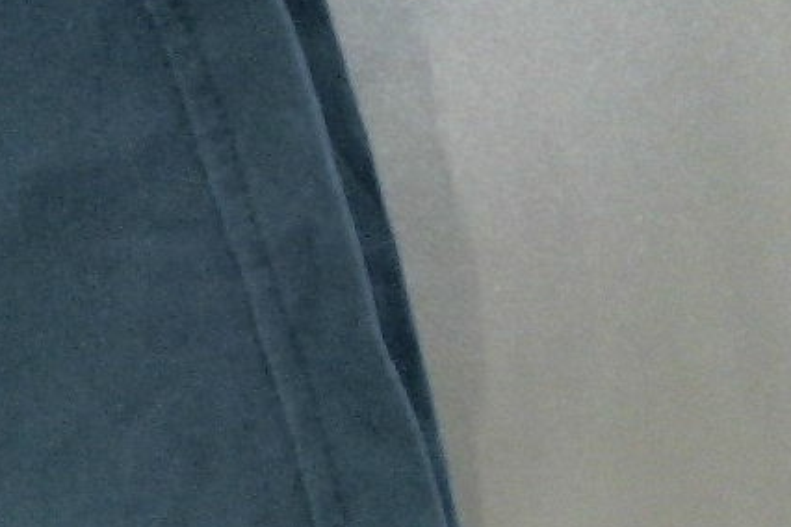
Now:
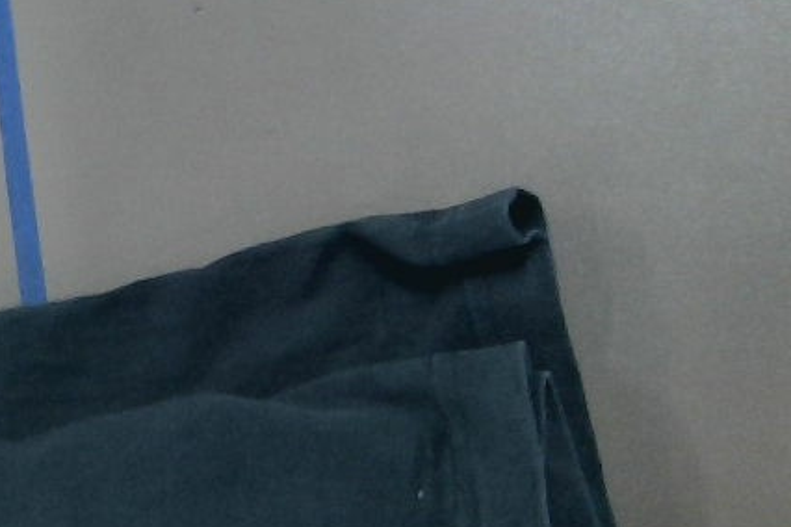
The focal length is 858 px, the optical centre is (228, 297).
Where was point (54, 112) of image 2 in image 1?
out of view
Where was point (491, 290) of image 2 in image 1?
out of view
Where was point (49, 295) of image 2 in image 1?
out of view
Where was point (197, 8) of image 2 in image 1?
out of view
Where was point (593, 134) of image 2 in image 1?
out of view
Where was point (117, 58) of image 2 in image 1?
out of view
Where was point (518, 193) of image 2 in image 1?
out of view
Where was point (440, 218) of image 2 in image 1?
out of view
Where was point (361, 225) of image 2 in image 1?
out of view
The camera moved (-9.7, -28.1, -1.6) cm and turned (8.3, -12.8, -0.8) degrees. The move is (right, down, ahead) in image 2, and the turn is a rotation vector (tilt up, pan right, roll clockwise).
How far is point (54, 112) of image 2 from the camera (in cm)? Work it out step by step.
Same point in image 1: out of view, so can't triangulate
Estimated depth ~ 29.2 cm
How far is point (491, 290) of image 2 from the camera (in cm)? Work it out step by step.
Same point in image 1: out of view, so can't triangulate
Estimated depth ~ 22.2 cm
